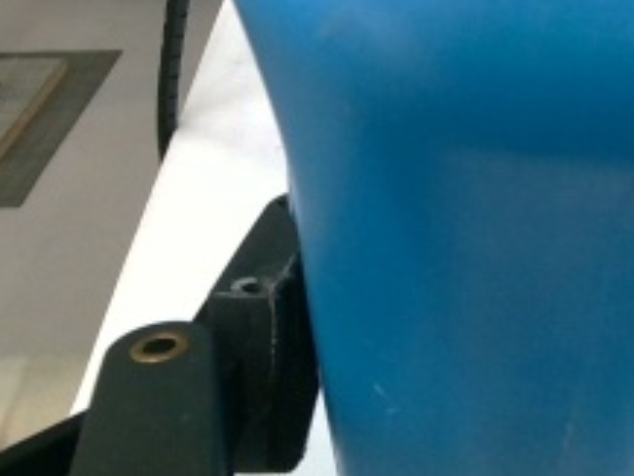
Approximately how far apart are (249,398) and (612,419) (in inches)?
1.64

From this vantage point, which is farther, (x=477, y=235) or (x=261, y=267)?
(x=261, y=267)

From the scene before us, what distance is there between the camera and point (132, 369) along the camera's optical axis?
70 millimetres

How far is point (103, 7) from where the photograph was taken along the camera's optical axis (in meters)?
2.072

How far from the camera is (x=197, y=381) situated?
6.7 centimetres

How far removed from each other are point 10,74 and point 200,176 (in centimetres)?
168.1

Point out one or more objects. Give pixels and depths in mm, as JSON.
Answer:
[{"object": "bottle", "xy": [579, 211], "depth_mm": 43}]

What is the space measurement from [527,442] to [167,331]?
0.041 meters

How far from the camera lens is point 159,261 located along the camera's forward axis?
0.291m

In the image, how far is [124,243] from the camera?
1.296 metres

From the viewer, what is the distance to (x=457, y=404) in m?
0.062

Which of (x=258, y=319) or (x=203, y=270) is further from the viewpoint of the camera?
(x=203, y=270)

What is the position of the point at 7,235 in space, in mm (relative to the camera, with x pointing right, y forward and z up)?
(-596, 1358, 9)

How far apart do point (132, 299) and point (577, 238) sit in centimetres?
25.3

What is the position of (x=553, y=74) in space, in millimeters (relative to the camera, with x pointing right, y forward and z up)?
(14, 36, 10)

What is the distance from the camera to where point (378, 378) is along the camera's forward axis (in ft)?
0.213

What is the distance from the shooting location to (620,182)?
0.040m

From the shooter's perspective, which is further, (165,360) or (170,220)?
(170,220)
